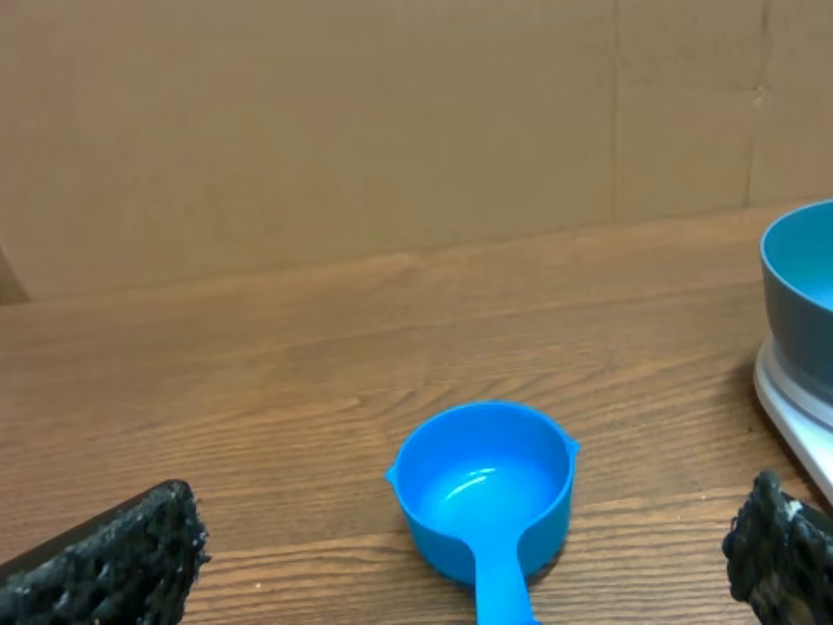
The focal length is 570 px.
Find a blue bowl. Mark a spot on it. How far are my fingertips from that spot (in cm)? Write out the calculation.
Where the fingertips would meet: at (472, 513), depth ≈ 9.5 cm
Blue bowl: at (481, 474), depth ≈ 31.3 cm
Forward = object depth - fingertip depth = 31.3 - 9.5 = 21.8 cm
Right of the fingertips ≈ 0.3 cm
Down from the fingertips ≈ 5.6 cm
Distance = sqrt(forward^2 + right^2 + down^2) = sqrt(21.8^2 + 0.3^2 + 5.6^2) = 22.5 cm
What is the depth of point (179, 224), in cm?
59.5
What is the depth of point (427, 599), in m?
0.26
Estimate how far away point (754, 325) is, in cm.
42.2
